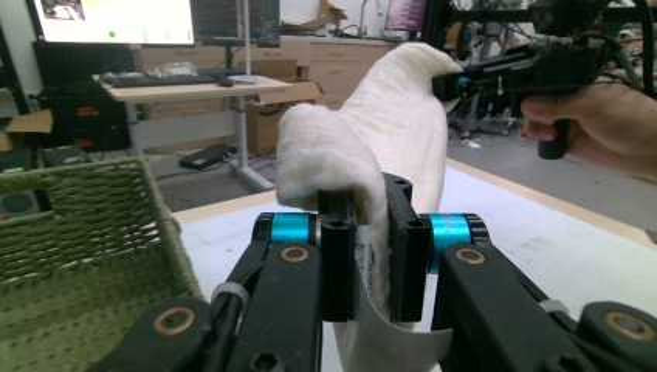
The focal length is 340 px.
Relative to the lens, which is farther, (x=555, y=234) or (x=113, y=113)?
(x=113, y=113)

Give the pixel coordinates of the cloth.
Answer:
(388, 132)

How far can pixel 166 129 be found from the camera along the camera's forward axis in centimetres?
180.9

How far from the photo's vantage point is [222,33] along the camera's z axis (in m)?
1.691

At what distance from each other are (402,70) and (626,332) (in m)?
0.280

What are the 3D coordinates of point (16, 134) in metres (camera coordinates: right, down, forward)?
(-1.823, -0.304, 1.948)

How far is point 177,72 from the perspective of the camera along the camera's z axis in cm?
165.3

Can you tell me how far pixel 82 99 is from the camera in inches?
88.66

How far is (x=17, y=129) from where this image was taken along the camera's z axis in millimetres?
1946

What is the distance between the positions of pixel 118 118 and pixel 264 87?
141.7 cm

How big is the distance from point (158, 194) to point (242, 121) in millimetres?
1781

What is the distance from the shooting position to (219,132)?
6.554 ft

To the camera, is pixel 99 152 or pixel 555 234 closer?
pixel 555 234

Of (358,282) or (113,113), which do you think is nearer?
(358,282)

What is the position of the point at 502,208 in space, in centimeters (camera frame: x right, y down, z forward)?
(29.8, 3.8, 57.3)

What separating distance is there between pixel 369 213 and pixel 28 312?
0.378m

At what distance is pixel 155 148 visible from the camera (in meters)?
2.477

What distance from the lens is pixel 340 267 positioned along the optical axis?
0.273ft
